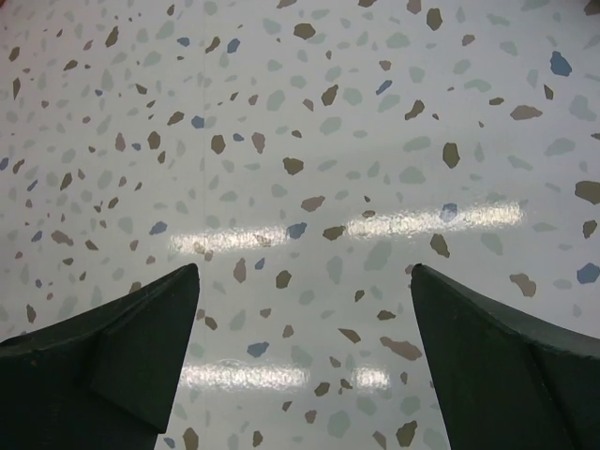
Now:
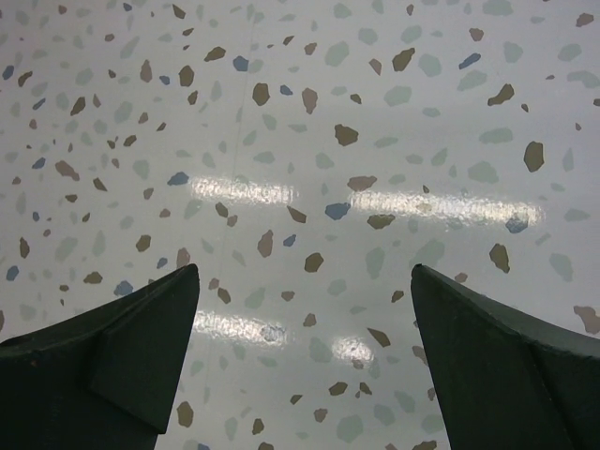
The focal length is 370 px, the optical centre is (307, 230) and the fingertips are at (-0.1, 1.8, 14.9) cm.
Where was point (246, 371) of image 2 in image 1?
[240, 388]
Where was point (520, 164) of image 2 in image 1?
[441, 163]
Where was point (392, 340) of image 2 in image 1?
[361, 336]
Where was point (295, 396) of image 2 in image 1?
[286, 402]
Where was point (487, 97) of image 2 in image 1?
[404, 114]
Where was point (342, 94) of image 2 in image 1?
[285, 132]
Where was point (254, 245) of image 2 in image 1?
[230, 273]
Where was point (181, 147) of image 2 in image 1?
[157, 200]
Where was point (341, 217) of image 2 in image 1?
[300, 236]
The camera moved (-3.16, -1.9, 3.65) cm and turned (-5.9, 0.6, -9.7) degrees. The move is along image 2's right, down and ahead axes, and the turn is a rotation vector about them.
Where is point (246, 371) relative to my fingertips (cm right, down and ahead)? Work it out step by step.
Same point in image 1: (240, 388)
Lens distortion: small
Without the rotation = (240, 388) rotated by (5.9, -0.6, 9.7) degrees = (217, 332)
Disparity in y = 332 - 371 = -39 px
Pixels from centre = 332 - 230 = 102 px
Depth = (focal length × move down - pixels from centre × move ahead) / disparity = (370 × (-1.9) - 102 × 3.65) / (-39) = (-703 - 372.3) / (-39) = -1075.3 / (-39) = 27.6 cm
Right of the camera = (x - centre x) × depth / focal length = (246 - 307) × 27.6 / 370 = -4.6 cm
Down from the camera = (y - centre y) × depth / focal length = (371 - 230) × 27.6 / 370 = 10.5 cm
From the fingertips = (right, down, depth) - fingertips = (-4.6, 10.5, 27.6) - (-0.1, 1.8, 14.9) = (-4.5, 8.7, 12.7) cm
If I closed now, would that point be between the fingertips? no
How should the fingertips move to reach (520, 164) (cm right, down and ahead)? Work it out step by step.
Same point in image 1: (441, 163)
Lens distortion: small
Without the rotation = (441, 163) rotated by (5.9, -0.6, 9.7) degrees = (452, 147)
Disparity in x = 452 - 520 = -68 px
Pixels from centre = 452 - 307 = 145 px
Depth = (focal length × move right - pixels from centre × move ahead) / disparity = (370 × (-3.16) - 145 × 3.65) / (-68) = (-1169.2 - 529.25) / (-68) = -1698.45 / (-68) = 25.0 cm
Right of the camera ≈ 14.6 cm
Down from the camera ≈ -4.5 cm
From the fingertips = (right, down, depth) - fingertips = (14.6, -4.5, 25.0) - (-0.1, 1.8, 14.9) = (14.7, -6.3, 10.1) cm
If I closed now, would that point be between the fingertips? no
